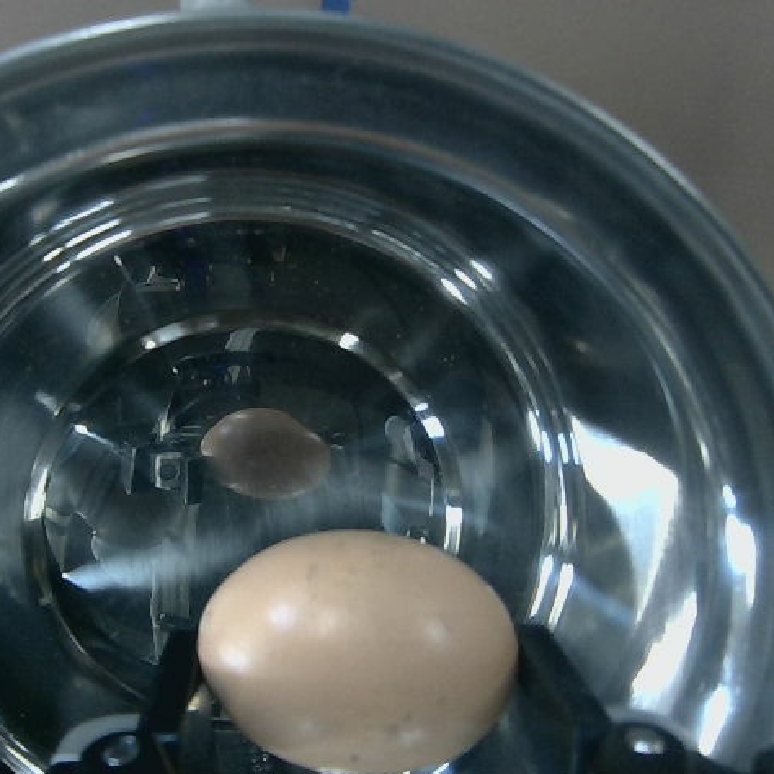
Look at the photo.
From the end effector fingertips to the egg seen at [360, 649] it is 3.4 centimeters.
